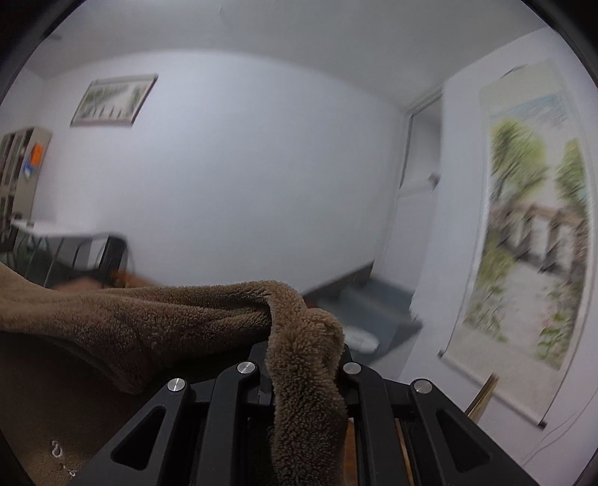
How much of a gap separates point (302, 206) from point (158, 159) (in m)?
1.494

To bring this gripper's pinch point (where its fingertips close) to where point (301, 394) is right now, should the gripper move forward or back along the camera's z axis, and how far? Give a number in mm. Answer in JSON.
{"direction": "back", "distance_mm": 63}

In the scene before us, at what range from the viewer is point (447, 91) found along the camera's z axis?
1325 millimetres

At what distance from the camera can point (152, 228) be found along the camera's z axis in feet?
5.931

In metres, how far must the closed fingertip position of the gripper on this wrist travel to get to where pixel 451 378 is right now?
1.301

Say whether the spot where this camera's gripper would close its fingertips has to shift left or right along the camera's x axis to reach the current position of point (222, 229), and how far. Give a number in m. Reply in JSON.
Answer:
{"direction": "left", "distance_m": 0.714}

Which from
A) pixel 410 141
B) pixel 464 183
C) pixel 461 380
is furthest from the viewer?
pixel 410 141

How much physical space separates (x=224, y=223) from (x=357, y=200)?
1287mm

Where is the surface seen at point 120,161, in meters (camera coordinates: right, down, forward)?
(-1.848, -1.037, 1.614)

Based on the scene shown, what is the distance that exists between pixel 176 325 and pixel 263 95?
2439mm

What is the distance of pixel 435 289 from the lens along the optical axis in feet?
4.292

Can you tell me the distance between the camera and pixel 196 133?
175.3cm

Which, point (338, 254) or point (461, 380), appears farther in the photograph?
point (338, 254)

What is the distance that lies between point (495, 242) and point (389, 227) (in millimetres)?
1270

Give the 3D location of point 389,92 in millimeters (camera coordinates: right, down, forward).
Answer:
(971, -1904, 1897)

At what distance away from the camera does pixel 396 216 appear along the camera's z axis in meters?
2.046

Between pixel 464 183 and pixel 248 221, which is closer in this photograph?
pixel 464 183

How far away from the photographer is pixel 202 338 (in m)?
0.100

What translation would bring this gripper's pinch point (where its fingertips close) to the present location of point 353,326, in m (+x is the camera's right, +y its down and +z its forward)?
(0.374, 0.432, 1.506)

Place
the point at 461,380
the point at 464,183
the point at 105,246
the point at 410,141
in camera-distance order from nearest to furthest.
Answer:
1. the point at 461,380
2. the point at 464,183
3. the point at 105,246
4. the point at 410,141

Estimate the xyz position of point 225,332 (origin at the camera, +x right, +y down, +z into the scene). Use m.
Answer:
(-0.037, 0.033, 0.102)

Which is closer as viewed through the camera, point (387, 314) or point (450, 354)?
point (450, 354)

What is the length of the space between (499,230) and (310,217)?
5.187 feet

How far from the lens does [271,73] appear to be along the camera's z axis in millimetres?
1786

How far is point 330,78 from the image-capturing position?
190.9 centimetres

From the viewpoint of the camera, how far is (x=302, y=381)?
6.9 centimetres

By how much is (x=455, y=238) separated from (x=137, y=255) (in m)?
2.621
